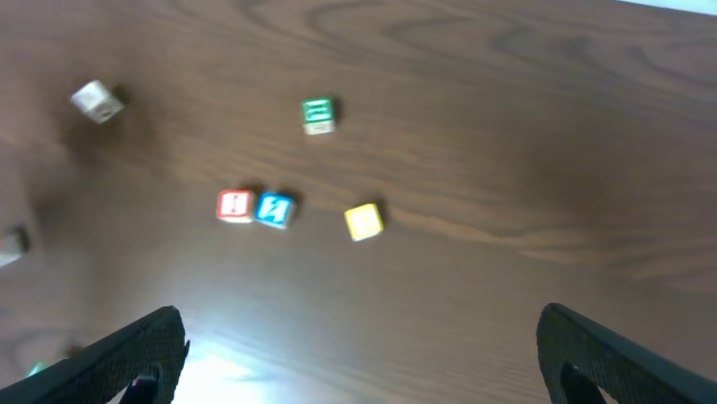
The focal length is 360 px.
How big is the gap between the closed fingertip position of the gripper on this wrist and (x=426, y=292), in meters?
0.312

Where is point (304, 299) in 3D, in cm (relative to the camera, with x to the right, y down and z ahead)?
(-5.5, 10.6, 39.3)

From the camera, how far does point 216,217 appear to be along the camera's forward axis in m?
0.415

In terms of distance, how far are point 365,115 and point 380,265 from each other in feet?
0.588

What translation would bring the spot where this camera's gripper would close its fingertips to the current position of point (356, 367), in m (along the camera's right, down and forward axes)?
(0.002, 0.138, 0.281)

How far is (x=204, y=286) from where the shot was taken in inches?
15.68

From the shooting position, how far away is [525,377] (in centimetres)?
36.9

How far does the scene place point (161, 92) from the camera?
0.453 metres

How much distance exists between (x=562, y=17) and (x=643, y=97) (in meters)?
0.141

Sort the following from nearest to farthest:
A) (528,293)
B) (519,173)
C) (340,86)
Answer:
1. (528,293)
2. (519,173)
3. (340,86)

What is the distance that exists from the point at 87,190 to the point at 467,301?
1.491ft

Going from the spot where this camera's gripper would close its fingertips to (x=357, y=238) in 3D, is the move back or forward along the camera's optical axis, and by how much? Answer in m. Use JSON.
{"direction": "forward", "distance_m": 0.285}

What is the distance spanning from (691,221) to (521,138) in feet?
0.669

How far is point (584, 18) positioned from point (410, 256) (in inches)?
15.10

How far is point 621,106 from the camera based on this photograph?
1.426 feet

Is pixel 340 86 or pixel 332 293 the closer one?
pixel 332 293

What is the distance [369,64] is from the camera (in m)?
0.455

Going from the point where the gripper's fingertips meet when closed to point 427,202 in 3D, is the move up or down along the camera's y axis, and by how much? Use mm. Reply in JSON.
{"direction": "up", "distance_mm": 32}

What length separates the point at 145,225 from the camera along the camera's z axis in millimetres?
415

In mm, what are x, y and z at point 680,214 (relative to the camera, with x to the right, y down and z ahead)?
(364, 16, 402)

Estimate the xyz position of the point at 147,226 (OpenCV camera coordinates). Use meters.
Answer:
(-0.239, 0.030, 0.415)

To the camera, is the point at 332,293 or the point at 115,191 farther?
the point at 115,191

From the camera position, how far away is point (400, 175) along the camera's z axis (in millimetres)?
421

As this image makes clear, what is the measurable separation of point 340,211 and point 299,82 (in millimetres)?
172

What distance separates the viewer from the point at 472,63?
1.484 ft

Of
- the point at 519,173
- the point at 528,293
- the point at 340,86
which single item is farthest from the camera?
the point at 340,86

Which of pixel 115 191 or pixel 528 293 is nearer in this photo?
pixel 528 293
